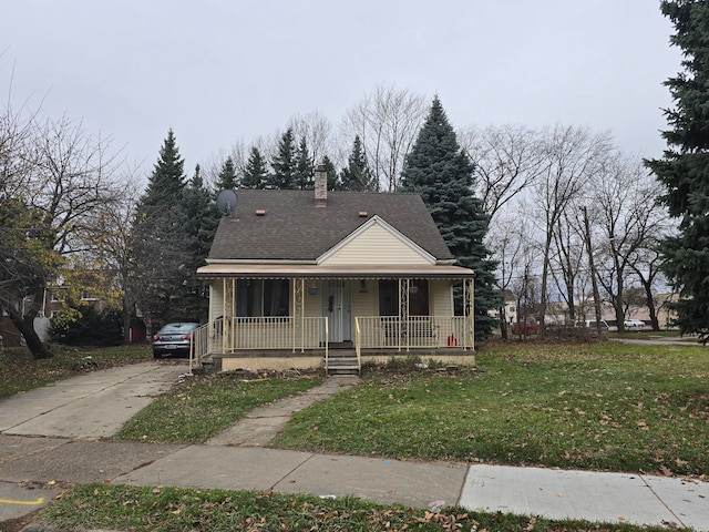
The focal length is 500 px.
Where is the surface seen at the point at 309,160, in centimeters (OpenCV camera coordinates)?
(-359, -847, 4034)

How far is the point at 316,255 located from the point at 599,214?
28.6m

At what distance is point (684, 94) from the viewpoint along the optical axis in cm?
812

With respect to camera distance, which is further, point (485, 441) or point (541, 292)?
point (541, 292)

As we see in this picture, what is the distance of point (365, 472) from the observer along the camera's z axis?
5.59 meters

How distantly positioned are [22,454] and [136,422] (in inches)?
71.2

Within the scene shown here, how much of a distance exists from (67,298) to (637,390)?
52.4 feet

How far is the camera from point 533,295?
30.9m

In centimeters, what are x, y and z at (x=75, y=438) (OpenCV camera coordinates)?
(-423, 262, 766)

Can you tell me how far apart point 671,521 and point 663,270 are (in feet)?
15.6

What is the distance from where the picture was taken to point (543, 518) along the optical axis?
4316 mm

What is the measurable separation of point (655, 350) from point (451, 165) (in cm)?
1175

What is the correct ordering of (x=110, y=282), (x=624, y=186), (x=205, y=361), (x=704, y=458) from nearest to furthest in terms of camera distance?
1. (x=704, y=458)
2. (x=205, y=361)
3. (x=110, y=282)
4. (x=624, y=186)

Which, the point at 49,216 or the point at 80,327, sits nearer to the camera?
the point at 49,216

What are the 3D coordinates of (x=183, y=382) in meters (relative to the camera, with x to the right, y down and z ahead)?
(-4.21, 2.88, 12.40)

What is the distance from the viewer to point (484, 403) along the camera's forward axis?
8.89 metres

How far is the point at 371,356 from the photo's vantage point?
14148 mm

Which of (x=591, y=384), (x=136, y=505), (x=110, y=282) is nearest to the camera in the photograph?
(x=136, y=505)

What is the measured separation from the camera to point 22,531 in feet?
14.2

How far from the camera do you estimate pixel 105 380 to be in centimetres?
1322

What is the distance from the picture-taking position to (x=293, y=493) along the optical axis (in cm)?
491

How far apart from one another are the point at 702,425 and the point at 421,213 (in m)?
13.9

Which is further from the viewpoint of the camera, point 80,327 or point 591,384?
point 80,327
